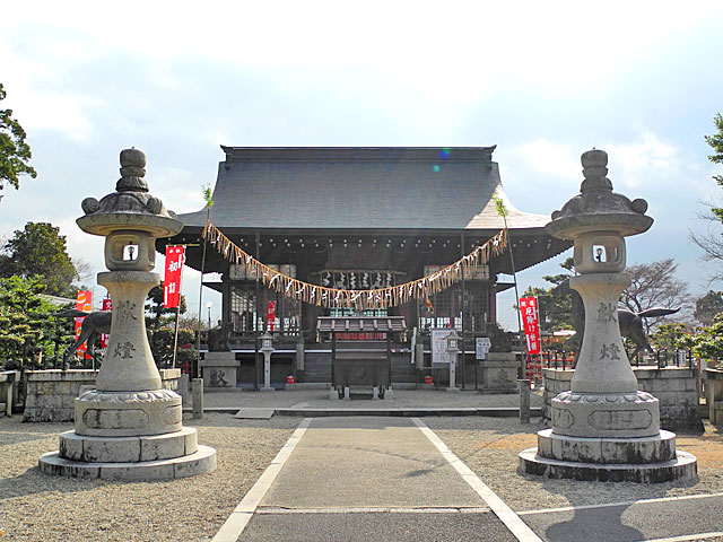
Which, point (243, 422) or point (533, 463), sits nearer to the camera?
point (533, 463)

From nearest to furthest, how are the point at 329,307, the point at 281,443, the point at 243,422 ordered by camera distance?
the point at 281,443 → the point at 243,422 → the point at 329,307

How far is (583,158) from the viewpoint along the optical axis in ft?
24.0

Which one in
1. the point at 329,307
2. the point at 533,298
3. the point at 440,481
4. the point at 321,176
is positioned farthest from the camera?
the point at 321,176

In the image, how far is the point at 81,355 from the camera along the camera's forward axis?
15.3 m

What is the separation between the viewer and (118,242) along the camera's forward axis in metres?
7.25

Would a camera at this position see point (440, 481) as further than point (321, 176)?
No

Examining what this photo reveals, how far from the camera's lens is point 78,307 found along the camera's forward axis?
17.5 m

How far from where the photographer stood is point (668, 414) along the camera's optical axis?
34.2 feet

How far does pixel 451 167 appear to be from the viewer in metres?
28.1

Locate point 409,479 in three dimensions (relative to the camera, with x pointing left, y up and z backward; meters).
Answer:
(-0.46, -2.01, -6.21)

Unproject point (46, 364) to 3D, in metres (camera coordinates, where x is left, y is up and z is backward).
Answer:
(6.54, -1.94, -13.36)

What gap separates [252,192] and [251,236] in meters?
4.77

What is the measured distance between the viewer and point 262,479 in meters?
6.15

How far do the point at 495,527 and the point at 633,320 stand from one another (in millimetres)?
6130

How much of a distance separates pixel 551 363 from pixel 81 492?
1860cm

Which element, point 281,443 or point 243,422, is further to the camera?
point 243,422

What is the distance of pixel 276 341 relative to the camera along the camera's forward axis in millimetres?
21156

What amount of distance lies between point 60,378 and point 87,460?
5.33 meters

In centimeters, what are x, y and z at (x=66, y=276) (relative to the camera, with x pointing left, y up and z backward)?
(1654, -28, -3600)

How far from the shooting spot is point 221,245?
19.7m

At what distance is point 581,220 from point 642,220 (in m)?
0.63

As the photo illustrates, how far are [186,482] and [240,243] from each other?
16349 mm
